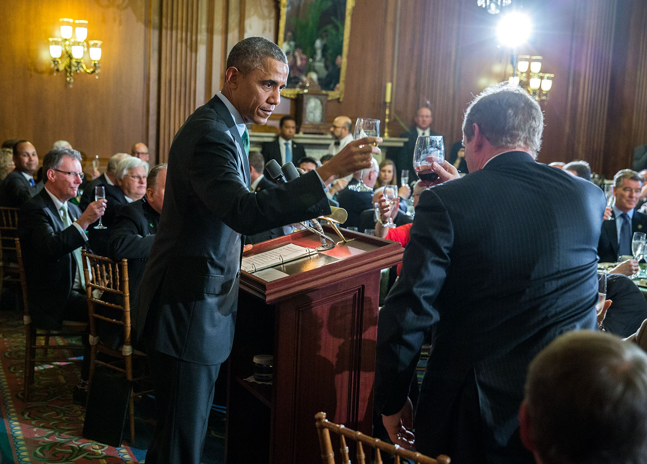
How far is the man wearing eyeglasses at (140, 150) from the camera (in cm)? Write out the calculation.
Opposite edges: (142, 142), (142, 160)
Physical size ≈ 20.5 cm
Size in pixels = 160 - 142 = 18 px
Focal length ≈ 660 px
Distance from the camera = focal length * physical size / size in pixels = 660 * 20.5 / 18 = 751.7 cm
